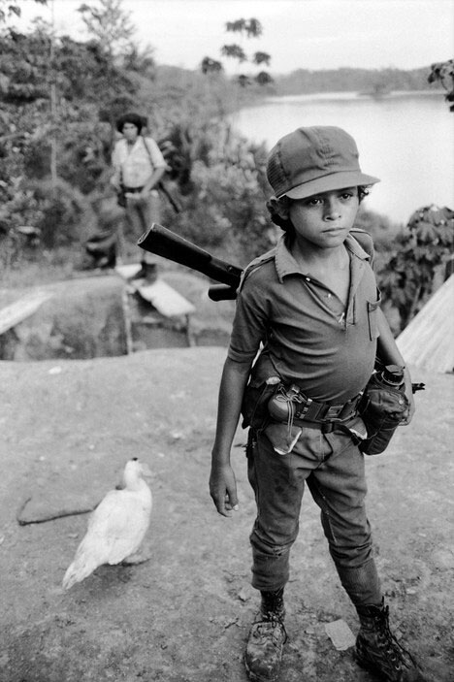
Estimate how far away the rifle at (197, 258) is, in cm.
185.8
